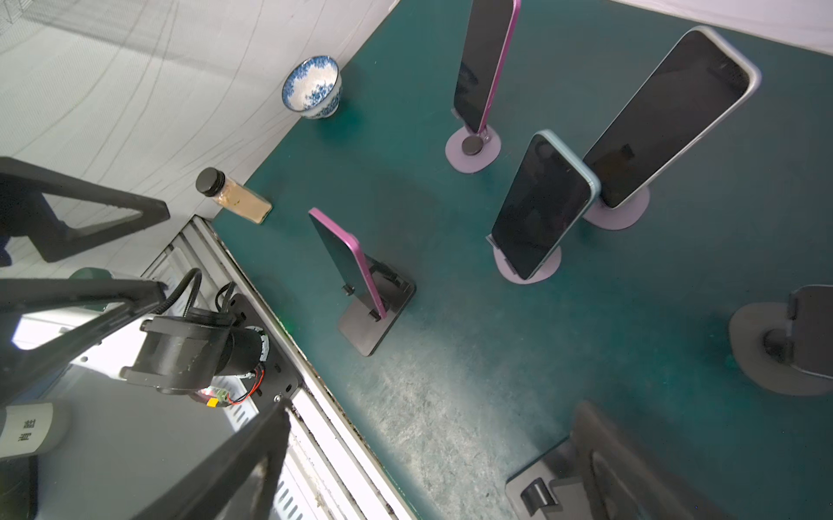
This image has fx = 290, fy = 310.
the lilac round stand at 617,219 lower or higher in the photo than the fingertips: higher
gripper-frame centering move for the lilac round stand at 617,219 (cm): right 23.9 / down 4.3
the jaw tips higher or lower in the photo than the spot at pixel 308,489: higher
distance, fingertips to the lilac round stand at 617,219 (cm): 37.8
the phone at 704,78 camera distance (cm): 23.3
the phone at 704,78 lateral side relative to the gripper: right
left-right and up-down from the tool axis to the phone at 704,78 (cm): right 22.0 / up 10.0
